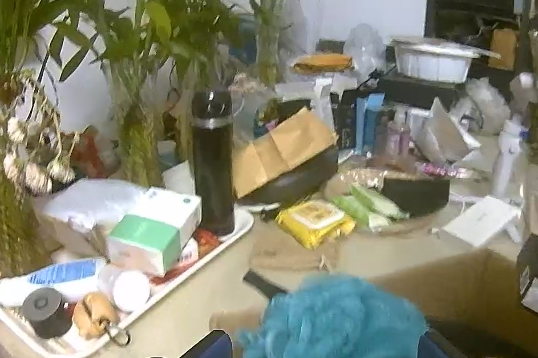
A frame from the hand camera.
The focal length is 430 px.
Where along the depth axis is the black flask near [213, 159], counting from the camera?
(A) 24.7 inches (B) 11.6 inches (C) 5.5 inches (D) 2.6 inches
A
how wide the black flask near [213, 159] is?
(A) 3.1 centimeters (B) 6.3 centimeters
B
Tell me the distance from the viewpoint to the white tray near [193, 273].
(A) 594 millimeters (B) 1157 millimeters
A
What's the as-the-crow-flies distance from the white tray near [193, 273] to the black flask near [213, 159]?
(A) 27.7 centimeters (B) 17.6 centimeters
B
